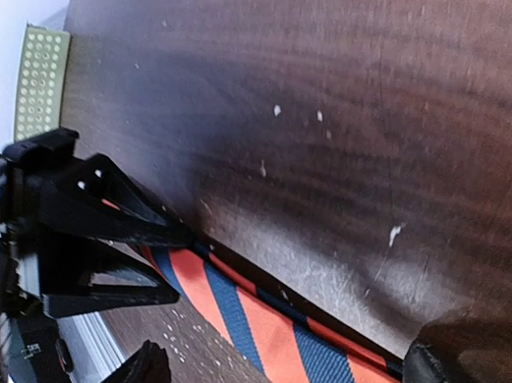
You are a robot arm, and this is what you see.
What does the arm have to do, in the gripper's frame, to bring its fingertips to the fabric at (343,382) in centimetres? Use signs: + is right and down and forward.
(2.1, 1.9, 0.4)
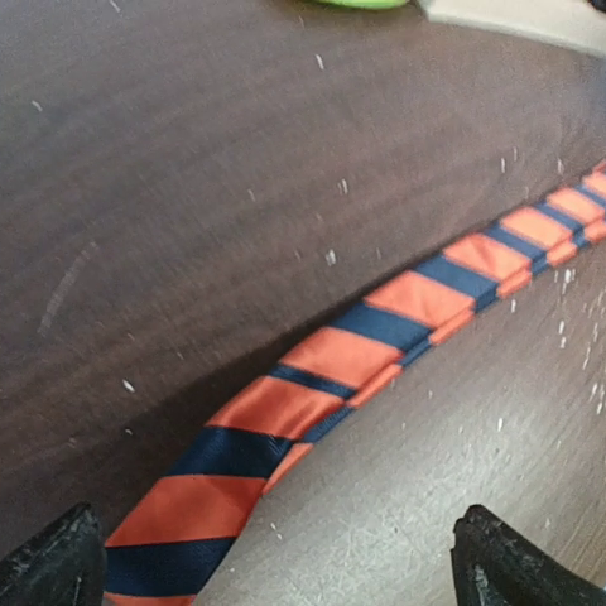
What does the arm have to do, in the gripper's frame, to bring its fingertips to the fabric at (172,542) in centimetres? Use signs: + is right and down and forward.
(-4.5, 6.6, 4.2)
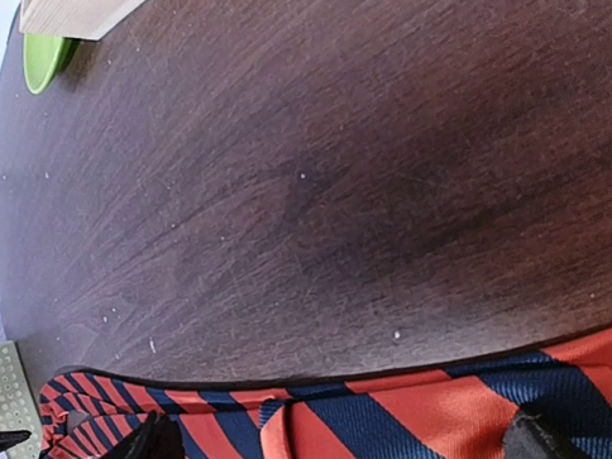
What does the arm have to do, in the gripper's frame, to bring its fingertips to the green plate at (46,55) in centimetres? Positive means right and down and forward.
(-24.2, -9.2, 24.8)
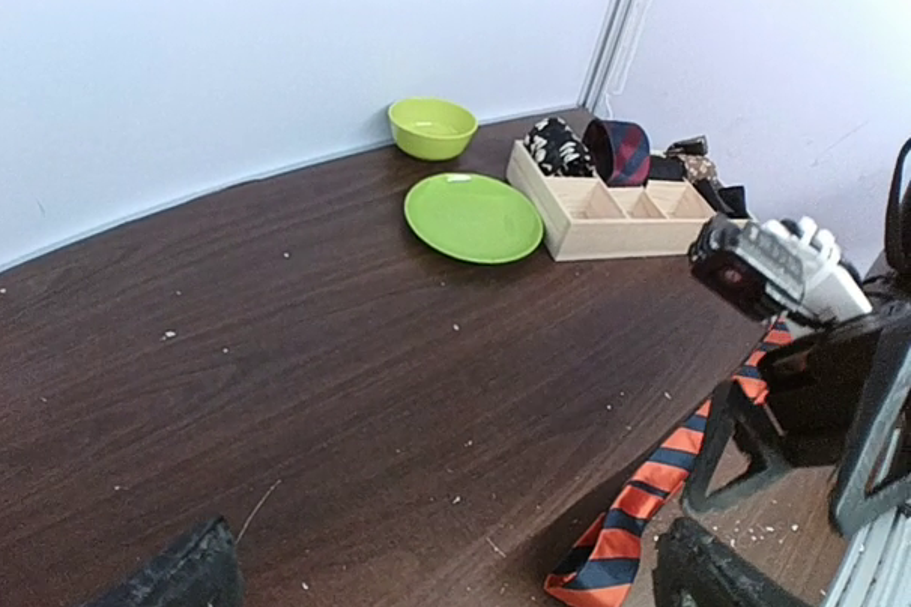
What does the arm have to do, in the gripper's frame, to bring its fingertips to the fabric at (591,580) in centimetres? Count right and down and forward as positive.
(8.5, 17.2, 10.1)
